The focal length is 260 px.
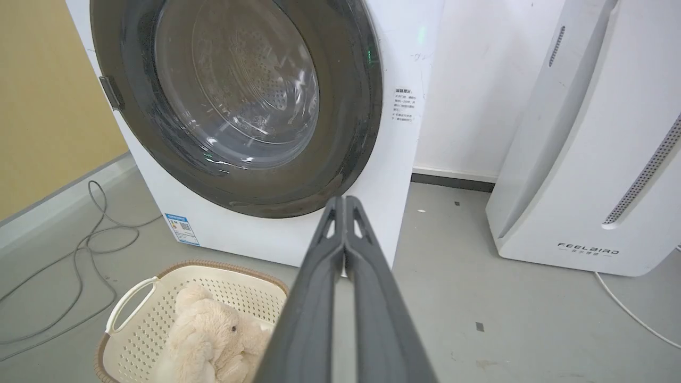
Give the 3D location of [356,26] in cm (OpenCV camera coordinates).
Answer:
(2.1, -18.8, 30.0)

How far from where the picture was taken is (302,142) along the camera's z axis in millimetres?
471

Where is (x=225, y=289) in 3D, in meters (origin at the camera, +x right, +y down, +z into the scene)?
(-0.242, 0.217, 0.560)

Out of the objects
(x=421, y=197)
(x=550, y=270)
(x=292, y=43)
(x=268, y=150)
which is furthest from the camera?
(x=421, y=197)

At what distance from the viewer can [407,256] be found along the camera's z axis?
2.456 ft

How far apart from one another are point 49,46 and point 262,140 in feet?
2.976

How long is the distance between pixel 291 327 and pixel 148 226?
39.44 inches

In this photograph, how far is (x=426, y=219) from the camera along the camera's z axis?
87.1 cm

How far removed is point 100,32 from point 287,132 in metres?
0.330

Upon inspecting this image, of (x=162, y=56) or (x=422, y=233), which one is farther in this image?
(x=422, y=233)

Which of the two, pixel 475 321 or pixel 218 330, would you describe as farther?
pixel 475 321

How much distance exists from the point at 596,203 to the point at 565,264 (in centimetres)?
22.1

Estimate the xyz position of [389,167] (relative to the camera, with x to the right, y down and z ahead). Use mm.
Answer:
(86, -36, 441)

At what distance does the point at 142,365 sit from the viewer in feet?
1.493

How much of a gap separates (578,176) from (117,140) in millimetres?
1509

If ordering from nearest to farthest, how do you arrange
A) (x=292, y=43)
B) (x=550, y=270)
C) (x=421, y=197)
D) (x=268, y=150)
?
(x=292, y=43)
(x=268, y=150)
(x=550, y=270)
(x=421, y=197)

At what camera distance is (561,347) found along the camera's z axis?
1.760ft

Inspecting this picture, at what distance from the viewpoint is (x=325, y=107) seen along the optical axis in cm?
38.2

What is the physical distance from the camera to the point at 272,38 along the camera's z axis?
393 millimetres

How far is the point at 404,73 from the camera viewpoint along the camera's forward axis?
35.1 centimetres

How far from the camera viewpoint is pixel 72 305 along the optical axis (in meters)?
0.622

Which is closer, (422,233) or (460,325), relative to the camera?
(460,325)

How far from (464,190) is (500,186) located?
0.234 meters
